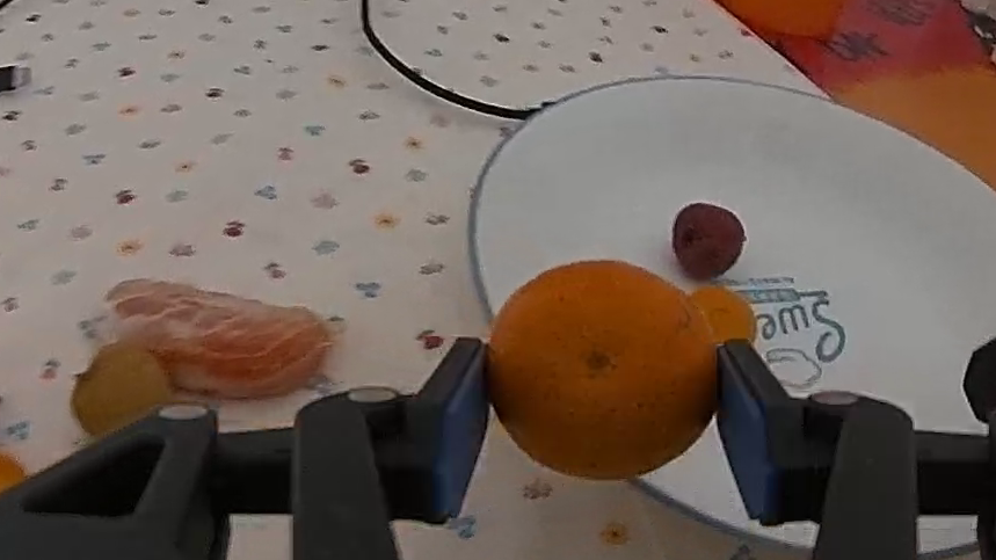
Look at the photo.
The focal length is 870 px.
For grasp planning: is the width of the round brown-yellow fruit at (x=602, y=355) less than 90 mm?
[A] Yes [B] No

A

Is the dark red fruit at (x=705, y=235) positioned nearer to the camera than the round brown-yellow fruit at (x=602, y=355), or farther away from it? Choose closer or farther.
[A] closer [B] farther

B

Should the dark red fruit at (x=705, y=235) be slid right or left to be centred horizontally, assuming the camera doesn't move?
[A] right [B] left

B

